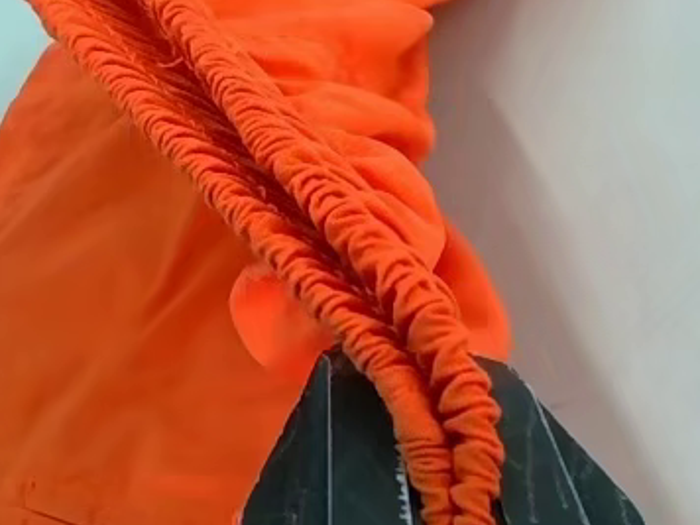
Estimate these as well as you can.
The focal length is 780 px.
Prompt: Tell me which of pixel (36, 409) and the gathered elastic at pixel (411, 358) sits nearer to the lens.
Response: gathered elastic at pixel (411, 358)

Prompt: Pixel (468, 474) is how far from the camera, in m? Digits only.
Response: 0.064

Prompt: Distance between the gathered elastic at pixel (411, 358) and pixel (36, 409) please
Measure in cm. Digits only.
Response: 17.8

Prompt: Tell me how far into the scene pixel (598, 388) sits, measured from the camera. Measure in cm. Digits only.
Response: 18.6

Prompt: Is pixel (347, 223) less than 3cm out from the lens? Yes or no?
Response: No.

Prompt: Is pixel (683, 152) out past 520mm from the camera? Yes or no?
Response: No.

